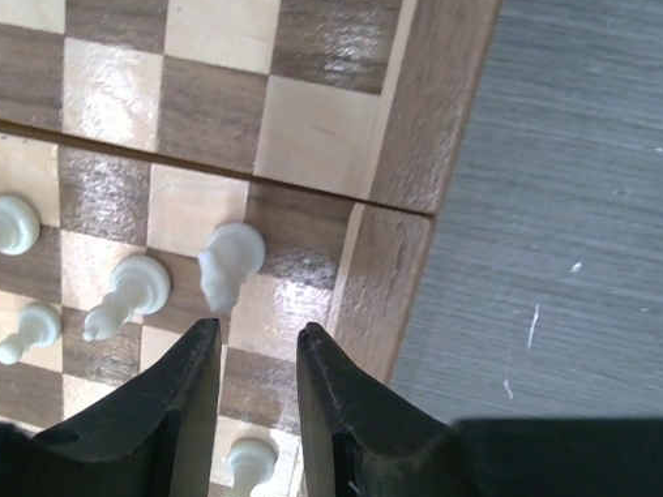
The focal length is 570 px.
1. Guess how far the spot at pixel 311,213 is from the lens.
16.7 cm.
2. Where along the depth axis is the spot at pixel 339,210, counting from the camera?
16.6 cm.
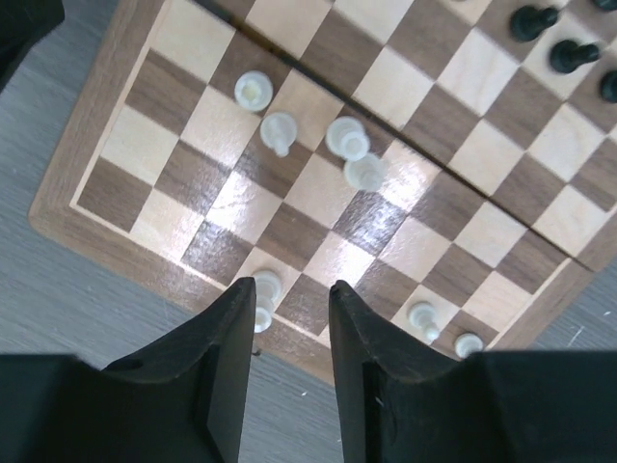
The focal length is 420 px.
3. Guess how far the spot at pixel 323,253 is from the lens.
23.1 cm.
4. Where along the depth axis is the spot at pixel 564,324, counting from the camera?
28.3 cm.
